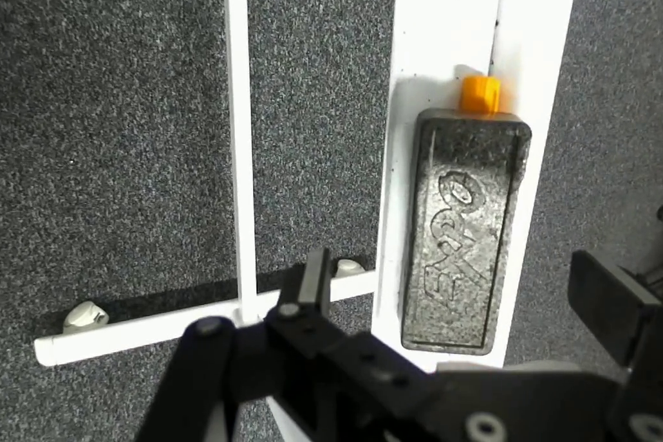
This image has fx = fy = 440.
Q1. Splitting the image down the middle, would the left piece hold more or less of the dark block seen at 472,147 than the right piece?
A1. less

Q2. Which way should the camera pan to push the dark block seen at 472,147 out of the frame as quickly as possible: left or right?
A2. left

